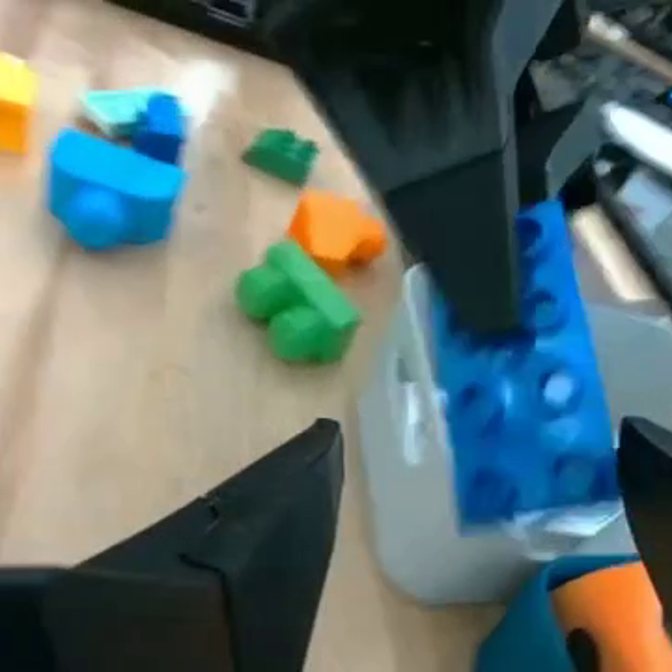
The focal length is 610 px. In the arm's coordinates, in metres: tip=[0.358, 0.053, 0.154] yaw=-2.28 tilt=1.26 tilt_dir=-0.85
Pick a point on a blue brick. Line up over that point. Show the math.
Blue brick: at (518, 379)
Where the gripper would land: (466, 458)
Offset right in the image ≈ 0.006 m
Offset up in the image ≈ 0.012 m
Image right, in the arm's axes = (cos(yaw), sin(yaw)) = (cos(-2.28), sin(-2.28)) = (-0.651, -0.759)
Image up, in the arm's axes = (-sin(yaw), cos(yaw)) = (0.759, -0.651)
Move = offset right × image right + offset up × image up = 0.006 × (-0.651, -0.759) + 0.012 × (0.759, -0.651) = (0.005, -0.012) m
New position = tip + move = (0.358, 0.053) + (0.005, -0.012) = (0.363, 0.041) m
Distance to move = √(0.005² + (-0.012)²) = 0.013 m
Lined up already (within 0.02 m)? 0.013 < 0.02, so yes
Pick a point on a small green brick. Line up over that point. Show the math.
Small green brick: at (294, 299)
Where the gripper would land: (466, 458)
Offset right in the image ≈ -0.029 m
Offset up in the image ≈ 0.183 m
Image right, in the arm's axes = (cos(yaw), sin(yaw)) = (cos(-2.28), sin(-2.28)) = (-0.651, -0.759)
Image up, in the arm's axes = (-sin(yaw), cos(yaw)) = (0.759, -0.651)
Move = offset right × image right + offset up × image up = -0.029 × (-0.651, -0.759) + 0.183 × (0.759, -0.651) = (0.158, -0.097) m
New position = tip + move = (0.358, 0.053) + (0.158, -0.097) = (0.516, -0.044) m
Distance to move = √(0.158² + (-0.097)²) = 0.185 m
Lined up already (within 0.02 m)? 0.185 ≥ 0.02, so no
